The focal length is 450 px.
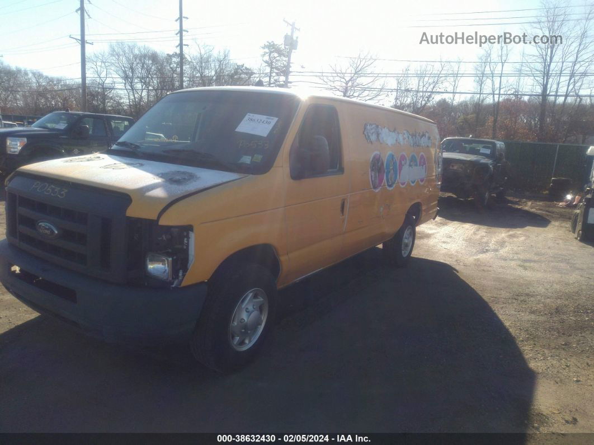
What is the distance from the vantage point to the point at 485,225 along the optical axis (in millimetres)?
11383

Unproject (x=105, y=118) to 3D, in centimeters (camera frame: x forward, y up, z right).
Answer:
(1127, 262, -482)

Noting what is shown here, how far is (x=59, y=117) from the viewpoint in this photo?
11023 mm

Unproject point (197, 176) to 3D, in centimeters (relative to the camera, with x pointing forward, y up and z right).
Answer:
(341, 35, -76)

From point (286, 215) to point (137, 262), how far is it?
132 cm

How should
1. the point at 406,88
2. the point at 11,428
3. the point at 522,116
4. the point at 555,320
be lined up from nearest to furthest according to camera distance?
1. the point at 11,428
2. the point at 555,320
3. the point at 406,88
4. the point at 522,116

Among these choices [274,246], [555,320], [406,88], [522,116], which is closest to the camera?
[274,246]

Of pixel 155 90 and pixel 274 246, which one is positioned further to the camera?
pixel 155 90

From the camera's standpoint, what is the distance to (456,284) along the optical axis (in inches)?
249

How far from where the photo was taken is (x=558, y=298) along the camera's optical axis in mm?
5934

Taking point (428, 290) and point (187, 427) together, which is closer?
point (187, 427)

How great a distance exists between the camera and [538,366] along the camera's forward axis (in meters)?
4.05

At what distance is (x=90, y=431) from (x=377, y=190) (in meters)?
3.83

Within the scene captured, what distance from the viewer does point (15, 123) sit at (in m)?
29.9

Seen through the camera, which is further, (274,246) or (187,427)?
(274,246)

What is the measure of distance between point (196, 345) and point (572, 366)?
3.40 meters

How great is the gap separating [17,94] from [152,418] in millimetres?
62486

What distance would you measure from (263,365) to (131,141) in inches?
96.0

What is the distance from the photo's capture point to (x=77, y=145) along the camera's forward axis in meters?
10.6

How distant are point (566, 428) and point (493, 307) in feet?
7.83

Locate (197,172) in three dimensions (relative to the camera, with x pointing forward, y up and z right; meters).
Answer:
(3.53, 0.40, -0.79)

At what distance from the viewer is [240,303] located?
3.45 metres

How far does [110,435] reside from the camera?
9.14ft
